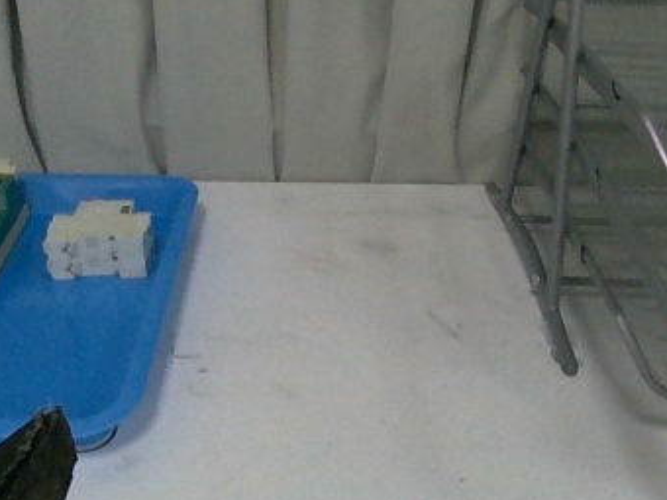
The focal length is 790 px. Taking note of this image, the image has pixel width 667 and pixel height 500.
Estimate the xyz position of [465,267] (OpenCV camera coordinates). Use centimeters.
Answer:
(10.9, 1.5, 65.5)

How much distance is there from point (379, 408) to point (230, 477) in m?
0.108

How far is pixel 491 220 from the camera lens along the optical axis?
0.728m

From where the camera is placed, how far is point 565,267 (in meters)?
0.624

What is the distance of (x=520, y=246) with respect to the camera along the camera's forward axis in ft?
2.178

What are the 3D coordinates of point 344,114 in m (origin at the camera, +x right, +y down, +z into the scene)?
(0.009, -0.126, 0.733)

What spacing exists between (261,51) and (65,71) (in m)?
0.177

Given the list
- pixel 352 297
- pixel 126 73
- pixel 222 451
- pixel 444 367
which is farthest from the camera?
pixel 126 73

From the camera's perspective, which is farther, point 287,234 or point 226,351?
point 287,234

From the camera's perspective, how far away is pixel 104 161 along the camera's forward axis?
750mm

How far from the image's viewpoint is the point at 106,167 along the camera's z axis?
0.753 metres

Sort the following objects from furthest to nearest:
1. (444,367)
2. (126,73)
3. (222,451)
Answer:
(126,73), (444,367), (222,451)

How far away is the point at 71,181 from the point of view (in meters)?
0.694

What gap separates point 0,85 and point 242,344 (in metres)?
0.350

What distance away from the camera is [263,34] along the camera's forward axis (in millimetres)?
676

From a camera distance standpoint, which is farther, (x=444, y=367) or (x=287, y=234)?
(x=287, y=234)

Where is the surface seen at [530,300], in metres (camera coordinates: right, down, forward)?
(0.153, 0.040, 0.615)

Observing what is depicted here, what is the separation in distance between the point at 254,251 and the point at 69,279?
15.1cm

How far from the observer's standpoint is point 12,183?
2.151ft

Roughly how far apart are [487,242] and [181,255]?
0.269m

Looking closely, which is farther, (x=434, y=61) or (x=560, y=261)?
(x=434, y=61)

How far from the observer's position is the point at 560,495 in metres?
0.443

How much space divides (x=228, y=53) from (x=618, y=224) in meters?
0.364
